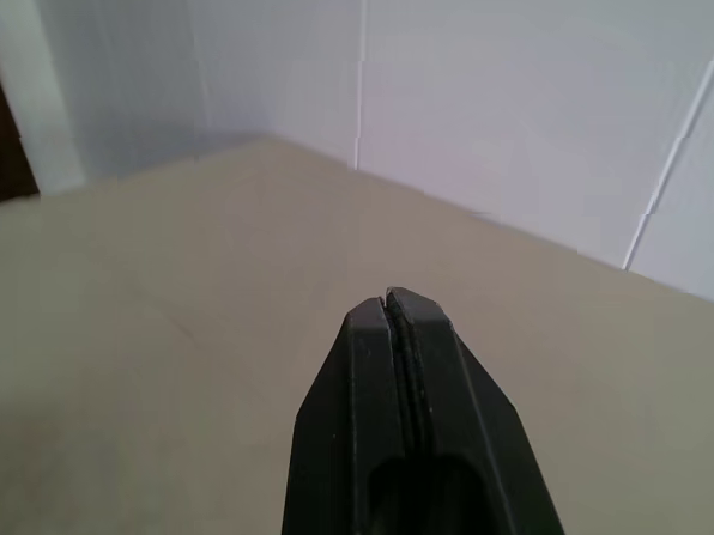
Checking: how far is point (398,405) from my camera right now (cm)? 6.5
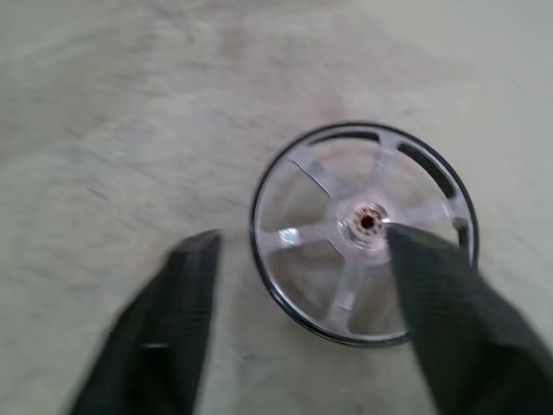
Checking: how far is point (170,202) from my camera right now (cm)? 13.8
